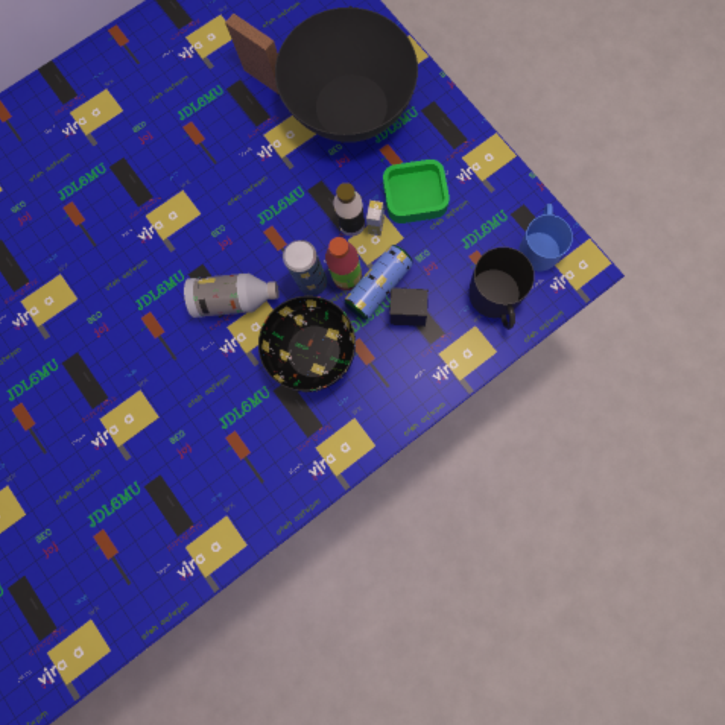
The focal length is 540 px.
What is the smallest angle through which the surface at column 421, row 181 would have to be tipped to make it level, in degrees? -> 0°
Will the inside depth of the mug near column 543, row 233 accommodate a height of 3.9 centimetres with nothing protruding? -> yes
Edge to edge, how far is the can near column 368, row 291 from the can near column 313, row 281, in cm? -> 4.6 centimetres
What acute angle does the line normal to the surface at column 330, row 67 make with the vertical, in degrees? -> 52°
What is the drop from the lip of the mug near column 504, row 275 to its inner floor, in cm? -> 9.5 centimetres
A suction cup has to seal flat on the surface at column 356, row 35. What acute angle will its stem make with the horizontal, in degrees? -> 28°
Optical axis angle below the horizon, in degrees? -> 79°
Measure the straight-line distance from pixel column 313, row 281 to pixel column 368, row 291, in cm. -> 9.3 centimetres
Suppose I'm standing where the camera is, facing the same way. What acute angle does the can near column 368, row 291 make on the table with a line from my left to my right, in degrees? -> 51°
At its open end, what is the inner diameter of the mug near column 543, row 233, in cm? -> 7.5 centimetres
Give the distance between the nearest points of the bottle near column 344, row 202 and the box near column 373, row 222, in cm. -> 1.0 centimetres
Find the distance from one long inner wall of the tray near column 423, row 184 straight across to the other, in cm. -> 8.3 centimetres
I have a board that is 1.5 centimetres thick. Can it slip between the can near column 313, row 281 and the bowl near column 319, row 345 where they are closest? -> yes
